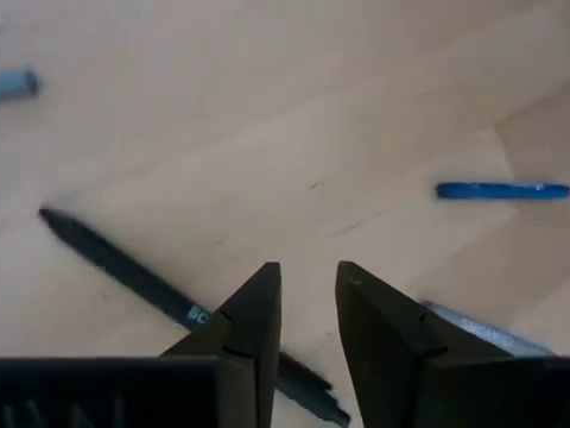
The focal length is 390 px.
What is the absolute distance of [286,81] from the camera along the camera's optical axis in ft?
0.574

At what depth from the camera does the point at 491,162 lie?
0.693 feet

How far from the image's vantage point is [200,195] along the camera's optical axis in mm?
161

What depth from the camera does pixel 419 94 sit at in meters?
0.198

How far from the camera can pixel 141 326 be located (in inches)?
5.96

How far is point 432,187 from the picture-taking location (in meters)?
0.199

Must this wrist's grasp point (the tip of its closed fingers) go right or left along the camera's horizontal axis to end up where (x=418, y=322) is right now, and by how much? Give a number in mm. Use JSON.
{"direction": "right", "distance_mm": 18}

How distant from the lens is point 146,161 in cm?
15.4

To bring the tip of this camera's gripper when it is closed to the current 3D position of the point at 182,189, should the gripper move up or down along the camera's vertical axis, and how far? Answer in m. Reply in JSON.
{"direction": "up", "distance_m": 0.030}

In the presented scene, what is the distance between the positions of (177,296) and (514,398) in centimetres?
13.3

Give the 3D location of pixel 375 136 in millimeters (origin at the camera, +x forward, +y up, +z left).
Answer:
(189, 38, -44)

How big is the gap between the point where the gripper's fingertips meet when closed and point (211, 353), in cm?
5.4

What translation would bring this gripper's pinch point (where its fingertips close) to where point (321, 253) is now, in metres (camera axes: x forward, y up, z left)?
(0.068, 0.002, -0.010)

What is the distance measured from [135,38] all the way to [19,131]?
58mm

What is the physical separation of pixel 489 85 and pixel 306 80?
0.353 feet

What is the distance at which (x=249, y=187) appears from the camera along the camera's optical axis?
0.168 m

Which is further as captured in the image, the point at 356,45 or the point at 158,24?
the point at 356,45

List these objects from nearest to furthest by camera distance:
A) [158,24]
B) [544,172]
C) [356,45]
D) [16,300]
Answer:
[16,300] < [158,24] < [356,45] < [544,172]

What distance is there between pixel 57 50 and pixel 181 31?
0.160 feet

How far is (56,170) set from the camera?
5.64 inches

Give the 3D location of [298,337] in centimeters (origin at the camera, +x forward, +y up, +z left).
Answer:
(17.3, -5.5, -0.6)

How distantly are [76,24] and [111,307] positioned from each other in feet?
0.367

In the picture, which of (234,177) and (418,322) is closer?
(418,322)

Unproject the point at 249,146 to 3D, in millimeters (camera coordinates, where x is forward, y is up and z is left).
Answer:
(168, 29, 16)

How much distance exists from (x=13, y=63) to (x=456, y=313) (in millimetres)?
225

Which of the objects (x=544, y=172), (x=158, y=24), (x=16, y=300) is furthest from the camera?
(x=544, y=172)

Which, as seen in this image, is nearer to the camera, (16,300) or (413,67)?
(16,300)
